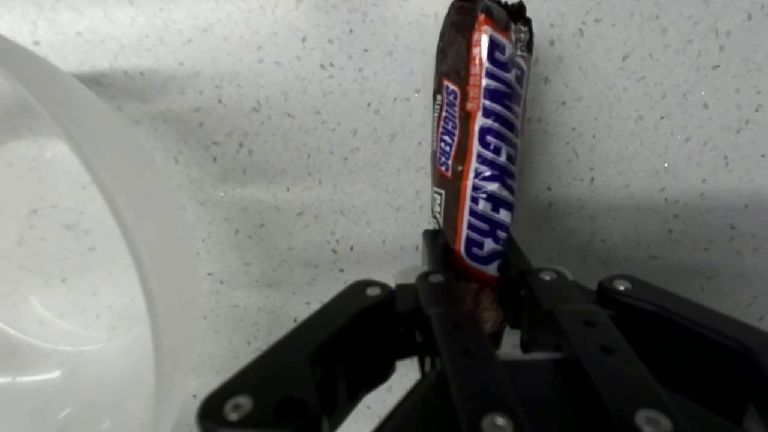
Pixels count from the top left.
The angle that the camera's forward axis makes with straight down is 13°.
